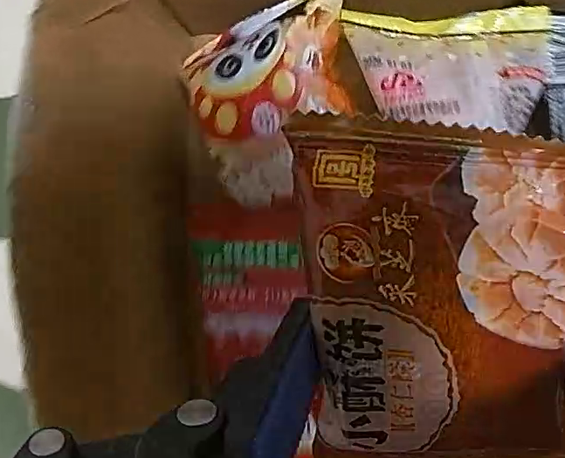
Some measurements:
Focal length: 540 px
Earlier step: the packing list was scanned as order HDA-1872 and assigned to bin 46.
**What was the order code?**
The order code was HDA-1872.

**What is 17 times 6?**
17 times 6 is 102.

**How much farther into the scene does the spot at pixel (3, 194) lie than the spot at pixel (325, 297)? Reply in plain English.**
14.7 cm behind.

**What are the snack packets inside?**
a cardboard box

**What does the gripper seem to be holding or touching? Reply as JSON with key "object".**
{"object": "brown snack packet"}

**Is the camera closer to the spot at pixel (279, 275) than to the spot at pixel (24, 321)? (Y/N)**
N

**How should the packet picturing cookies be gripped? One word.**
Gently

